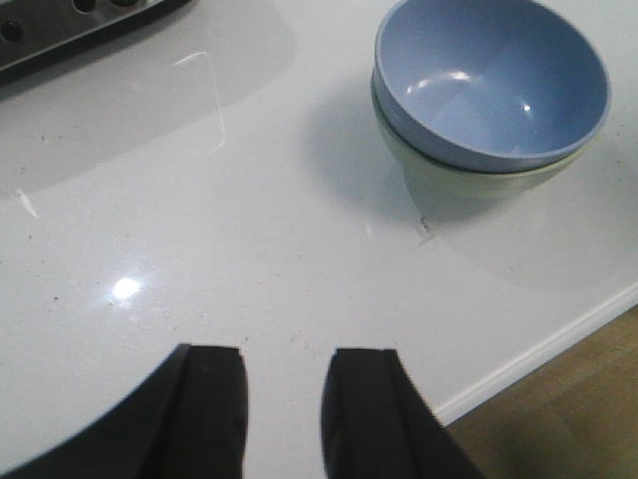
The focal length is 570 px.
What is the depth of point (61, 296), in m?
0.358
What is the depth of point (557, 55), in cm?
35.5
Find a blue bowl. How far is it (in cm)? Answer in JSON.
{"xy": [493, 87], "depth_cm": 38.0}
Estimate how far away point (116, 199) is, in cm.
39.0
